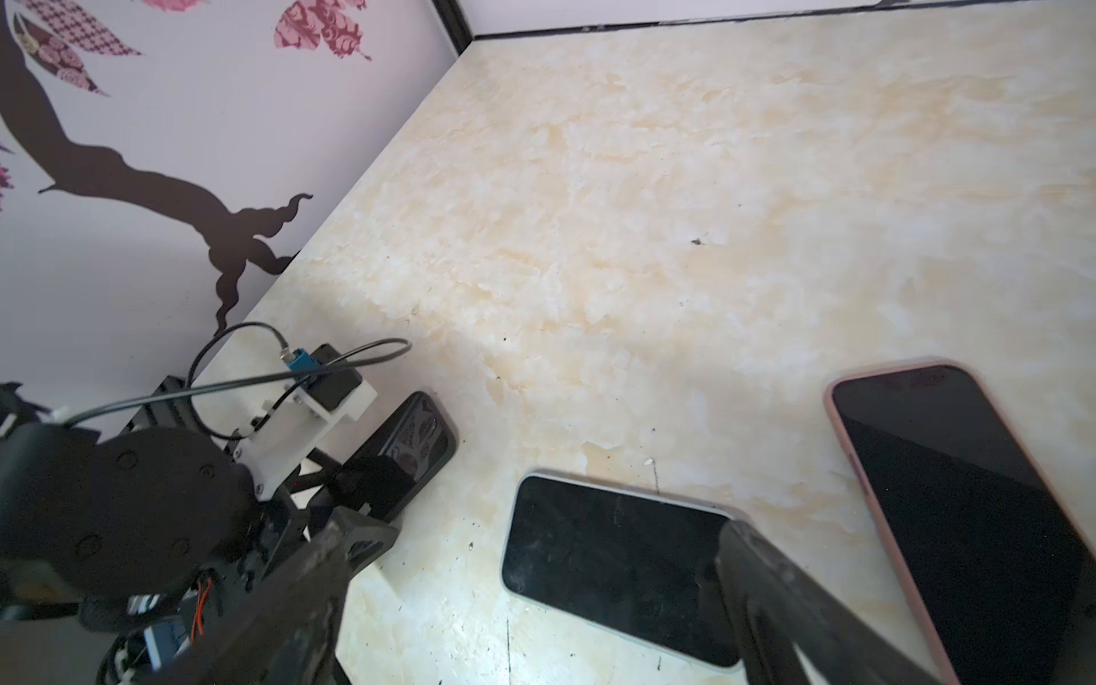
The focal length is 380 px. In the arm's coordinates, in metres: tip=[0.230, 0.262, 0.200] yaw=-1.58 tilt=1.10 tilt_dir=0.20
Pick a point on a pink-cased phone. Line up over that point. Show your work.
Pink-cased phone: pixel (888, 540)
Going straight down, the gripper lands at: (640, 577)
Offset right in the picture ≈ 0.130 m
Offset up in the picture ≈ 0.012 m
Picture right, in the arm's axes = (cos(yaw), sin(yaw)) = (cos(-1.58), sin(-1.58)) = (-0.009, -1.000)
Picture up, in the arm's axes = (-sin(yaw), cos(yaw)) = (1.000, -0.009)
Move = offset right × picture right + offset up × picture up = 0.130 × (-0.009, -1.000) + 0.012 × (1.000, -0.009) = (0.011, -0.130) m
Target = tip + move = (0.230, 0.262) + (0.011, -0.130) = (0.241, 0.132) m
Distance to move = √(0.011² + (-0.130)²) = 0.130 m
Lined up already (within 0.02 m)? 0.130 ≥ 0.02, so no
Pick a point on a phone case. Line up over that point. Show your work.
Phone case: pixel (538, 474)
Going straight down, the gripper lands at: (640, 577)
Offset right in the picture ≈ -0.064 m
Offset up in the picture ≈ 0.062 m
Picture right, in the arm's axes = (cos(yaw), sin(yaw)) = (cos(-1.58), sin(-1.58)) = (-0.009, -1.000)
Picture up, in the arm's axes = (-sin(yaw), cos(yaw)) = (1.000, -0.009)
Move = offset right × picture right + offset up × picture up = -0.064 × (-0.009, -1.000) + 0.062 × (1.000, -0.009) = (0.063, 0.063) m
Target = tip + move = (0.230, 0.262) + (0.063, 0.063) = (0.293, 0.325) m
Distance to move = √(0.063² + 0.063²) = 0.089 m
Lined up already (within 0.02 m)? 0.089 ≥ 0.02, so no
